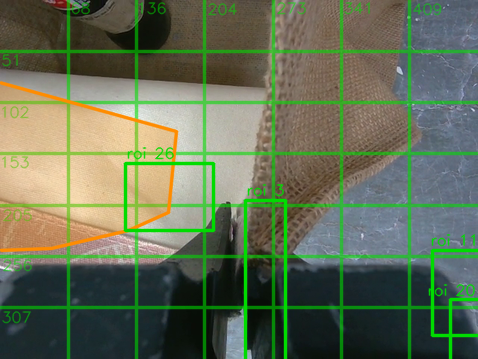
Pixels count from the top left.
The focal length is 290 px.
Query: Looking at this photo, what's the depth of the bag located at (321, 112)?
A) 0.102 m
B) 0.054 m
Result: A
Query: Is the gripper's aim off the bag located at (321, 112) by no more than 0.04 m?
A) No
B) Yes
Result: A
